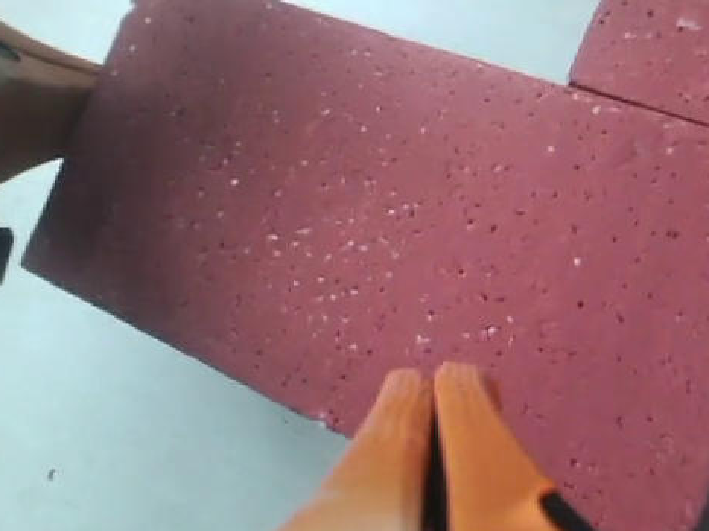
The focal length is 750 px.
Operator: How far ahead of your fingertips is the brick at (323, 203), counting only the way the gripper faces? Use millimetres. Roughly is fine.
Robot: approx. 112 mm
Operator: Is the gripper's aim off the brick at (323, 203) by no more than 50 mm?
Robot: yes
